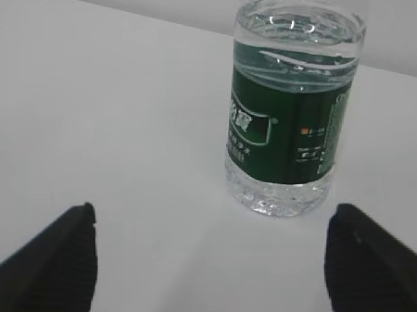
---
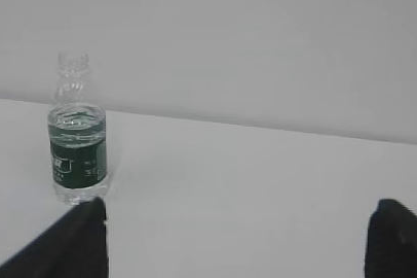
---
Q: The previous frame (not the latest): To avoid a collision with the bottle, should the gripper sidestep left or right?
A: left
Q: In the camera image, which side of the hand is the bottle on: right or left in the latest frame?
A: left
